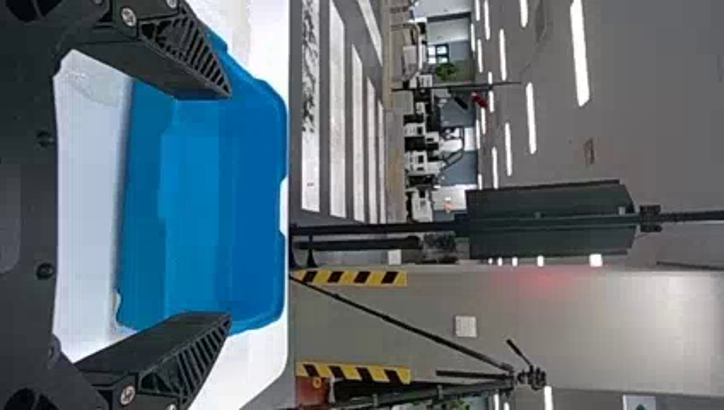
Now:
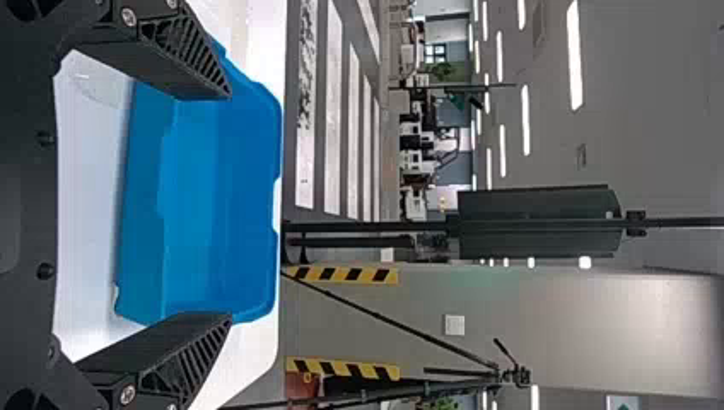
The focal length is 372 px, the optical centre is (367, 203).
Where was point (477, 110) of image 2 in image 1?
[481, 109]
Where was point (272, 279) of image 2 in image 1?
[280, 281]
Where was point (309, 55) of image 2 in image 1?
[313, 58]
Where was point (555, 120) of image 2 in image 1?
[562, 116]
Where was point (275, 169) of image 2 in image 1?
[281, 169]
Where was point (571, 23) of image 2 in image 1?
[575, 19]
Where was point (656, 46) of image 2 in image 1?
[664, 39]
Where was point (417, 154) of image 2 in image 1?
[422, 155]
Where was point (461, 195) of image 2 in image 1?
[470, 194]
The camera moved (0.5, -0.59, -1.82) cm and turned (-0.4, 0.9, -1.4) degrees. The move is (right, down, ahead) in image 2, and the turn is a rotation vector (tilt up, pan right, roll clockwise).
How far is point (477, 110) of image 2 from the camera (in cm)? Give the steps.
Match in image 1: (481, 109)
Lens distortion: small
Corrected for the turn = (481, 109) rotated by (0.4, -0.9, 1.4) degrees = (477, 109)
Disparity in y = 109 - 110 = -1 px, too small to triangulate
Depth by eye ≈ 758.2 cm
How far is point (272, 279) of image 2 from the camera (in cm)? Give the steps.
Match in image 1: (280, 281)
Lens distortion: small
Corrected for the turn = (280, 281) rotated by (0.4, -0.9, 1.4) degrees = (272, 276)
Disparity in y = 276 - 279 = -3 px, too small to triangulate
Depth by eye ≈ 55.0 cm
